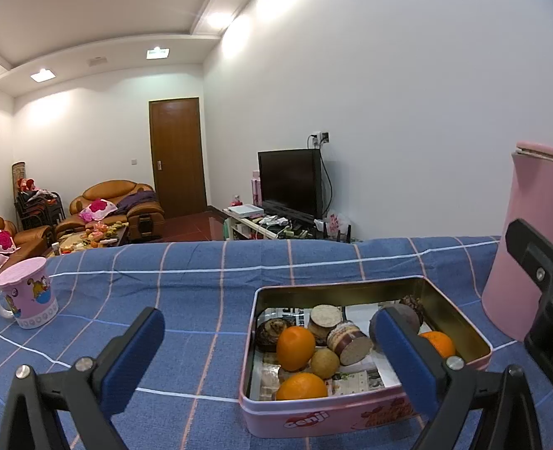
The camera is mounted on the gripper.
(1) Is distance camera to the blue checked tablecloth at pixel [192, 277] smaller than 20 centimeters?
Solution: No
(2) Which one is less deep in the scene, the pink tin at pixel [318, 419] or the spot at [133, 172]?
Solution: The pink tin at pixel [318, 419]
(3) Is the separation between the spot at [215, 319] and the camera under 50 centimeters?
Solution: Yes
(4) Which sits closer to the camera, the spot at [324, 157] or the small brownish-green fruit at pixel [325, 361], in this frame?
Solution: The small brownish-green fruit at pixel [325, 361]
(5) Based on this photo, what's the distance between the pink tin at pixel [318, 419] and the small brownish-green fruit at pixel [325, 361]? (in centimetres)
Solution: 6.3 centimeters
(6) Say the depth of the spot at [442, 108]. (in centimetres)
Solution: 86.6 centimeters
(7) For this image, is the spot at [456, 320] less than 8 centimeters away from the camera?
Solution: No
